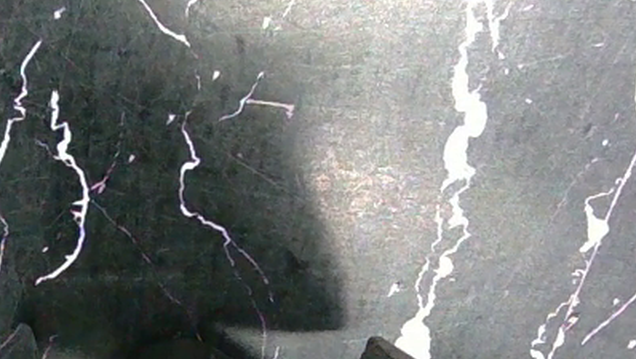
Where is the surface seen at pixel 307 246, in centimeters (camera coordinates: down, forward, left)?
(1.4, 14.8, 0.3)

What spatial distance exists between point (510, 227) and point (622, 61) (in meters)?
0.039

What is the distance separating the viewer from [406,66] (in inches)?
5.45

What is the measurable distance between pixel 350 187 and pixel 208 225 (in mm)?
30

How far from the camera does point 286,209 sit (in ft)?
0.470

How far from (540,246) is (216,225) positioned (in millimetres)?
74

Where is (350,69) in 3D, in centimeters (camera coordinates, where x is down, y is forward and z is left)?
(-2.0, 13.6, -0.6)

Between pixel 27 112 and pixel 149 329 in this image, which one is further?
pixel 149 329

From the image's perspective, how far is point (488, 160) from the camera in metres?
0.152

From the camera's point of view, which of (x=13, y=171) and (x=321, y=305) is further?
(x=321, y=305)

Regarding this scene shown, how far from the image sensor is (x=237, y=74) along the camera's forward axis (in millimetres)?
130

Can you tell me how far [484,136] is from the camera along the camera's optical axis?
0.149 m

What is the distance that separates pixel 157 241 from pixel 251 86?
0.036 metres

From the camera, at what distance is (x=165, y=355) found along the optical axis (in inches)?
5.37

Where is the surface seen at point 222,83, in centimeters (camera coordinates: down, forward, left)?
(-1.8, 13.0, 1.8)

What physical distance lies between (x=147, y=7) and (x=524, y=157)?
0.083 meters

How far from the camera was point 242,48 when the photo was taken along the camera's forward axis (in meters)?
0.128

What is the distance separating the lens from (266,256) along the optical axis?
146 mm

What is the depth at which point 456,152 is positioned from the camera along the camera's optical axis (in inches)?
5.85

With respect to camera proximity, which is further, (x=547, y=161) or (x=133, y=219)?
(x=547, y=161)
